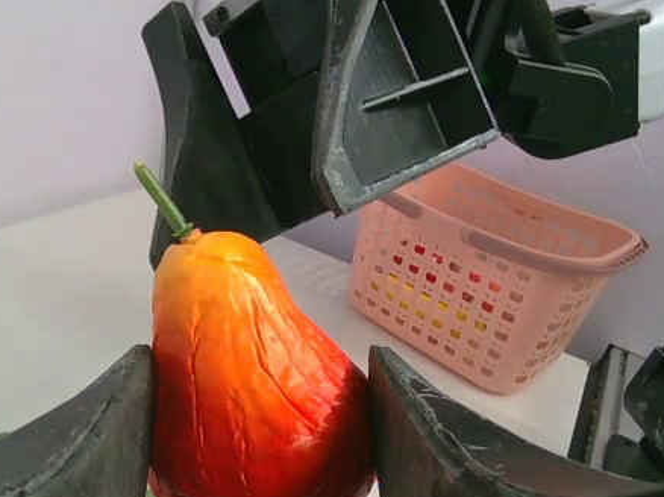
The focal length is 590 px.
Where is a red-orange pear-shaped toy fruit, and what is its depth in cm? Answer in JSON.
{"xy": [263, 440], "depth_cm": 12.2}
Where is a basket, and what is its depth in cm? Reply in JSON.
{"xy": [485, 273], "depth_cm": 56.9}
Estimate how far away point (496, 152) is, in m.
0.74
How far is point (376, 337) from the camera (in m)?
0.68
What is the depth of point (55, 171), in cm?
80.9
